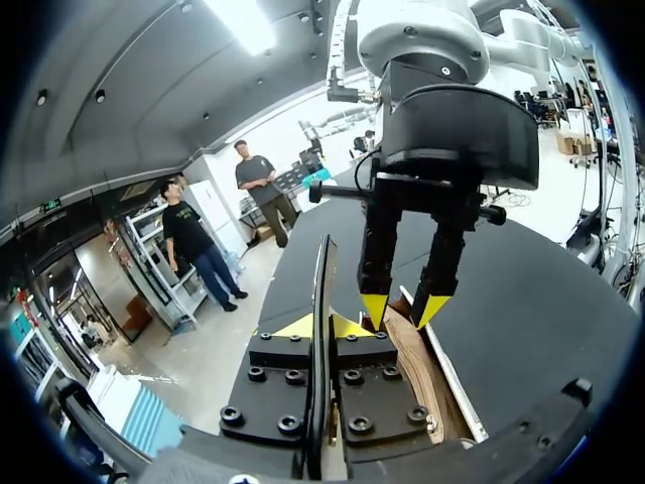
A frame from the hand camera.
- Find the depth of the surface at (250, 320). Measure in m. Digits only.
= 2.26
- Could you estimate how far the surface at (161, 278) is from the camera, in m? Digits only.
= 2.50
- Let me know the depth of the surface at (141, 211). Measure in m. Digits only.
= 2.80
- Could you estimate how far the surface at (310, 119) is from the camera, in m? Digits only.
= 1.42
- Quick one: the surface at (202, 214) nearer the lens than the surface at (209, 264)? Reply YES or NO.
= NO
